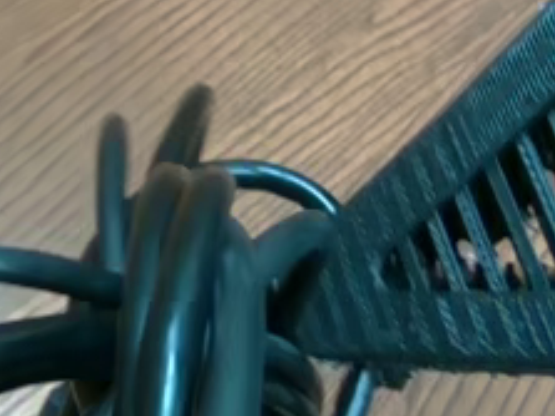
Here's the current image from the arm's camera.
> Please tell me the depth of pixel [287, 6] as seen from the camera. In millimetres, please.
561 mm
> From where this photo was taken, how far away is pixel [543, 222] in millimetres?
108 mm
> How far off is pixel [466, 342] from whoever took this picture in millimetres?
108 mm
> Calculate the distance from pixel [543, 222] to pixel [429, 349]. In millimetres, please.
22 mm
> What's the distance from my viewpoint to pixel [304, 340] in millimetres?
120 mm
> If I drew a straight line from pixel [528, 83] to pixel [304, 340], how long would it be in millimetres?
46 mm
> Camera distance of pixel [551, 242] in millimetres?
107 mm
